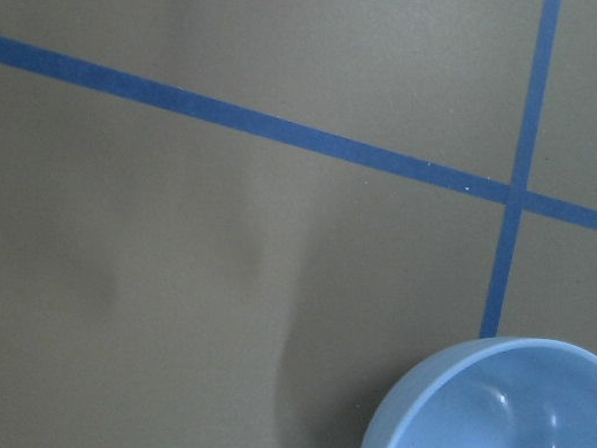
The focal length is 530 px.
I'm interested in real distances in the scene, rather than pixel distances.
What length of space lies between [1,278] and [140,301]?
5.3cm

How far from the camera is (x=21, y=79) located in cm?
20.5

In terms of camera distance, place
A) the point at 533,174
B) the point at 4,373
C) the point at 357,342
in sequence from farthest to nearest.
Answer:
the point at 533,174 → the point at 357,342 → the point at 4,373

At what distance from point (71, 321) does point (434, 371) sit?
0.144 metres

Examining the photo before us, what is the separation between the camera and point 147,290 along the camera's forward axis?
8.76 inches

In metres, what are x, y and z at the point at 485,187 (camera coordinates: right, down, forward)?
(0.093, -0.018, 0.265)

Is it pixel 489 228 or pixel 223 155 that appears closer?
pixel 223 155

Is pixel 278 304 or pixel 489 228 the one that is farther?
pixel 489 228

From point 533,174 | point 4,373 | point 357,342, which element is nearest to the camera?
point 4,373

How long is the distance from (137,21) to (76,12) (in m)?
0.023

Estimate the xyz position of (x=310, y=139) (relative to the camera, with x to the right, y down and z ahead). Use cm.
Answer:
(0.5, -3.8, 23.9)

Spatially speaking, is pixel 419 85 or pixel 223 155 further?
pixel 419 85

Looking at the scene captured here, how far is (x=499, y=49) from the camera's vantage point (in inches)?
10.36

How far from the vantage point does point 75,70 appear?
0.211 metres

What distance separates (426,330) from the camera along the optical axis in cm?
25.9

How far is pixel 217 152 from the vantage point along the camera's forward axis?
0.228 m

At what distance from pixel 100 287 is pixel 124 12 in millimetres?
112

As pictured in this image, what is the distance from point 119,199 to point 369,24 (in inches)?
5.35

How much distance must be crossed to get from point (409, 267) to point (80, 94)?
16.3 centimetres

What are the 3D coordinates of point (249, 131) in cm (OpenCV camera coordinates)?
(-2.1, -4.0, 23.1)

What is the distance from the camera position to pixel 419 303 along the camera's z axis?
0.258 metres

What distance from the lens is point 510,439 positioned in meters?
0.254

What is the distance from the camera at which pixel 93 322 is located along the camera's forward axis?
21.7 centimetres
